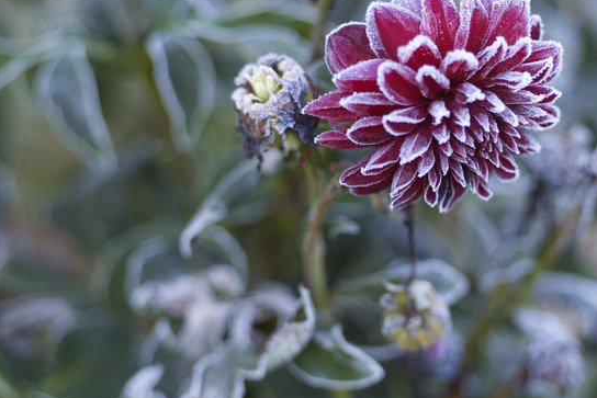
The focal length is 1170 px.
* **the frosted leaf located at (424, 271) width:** 2 centimetres
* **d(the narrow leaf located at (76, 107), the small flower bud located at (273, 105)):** 19 centimetres
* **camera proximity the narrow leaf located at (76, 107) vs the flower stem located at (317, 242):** the flower stem
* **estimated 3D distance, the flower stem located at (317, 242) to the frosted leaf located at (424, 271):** 6 centimetres
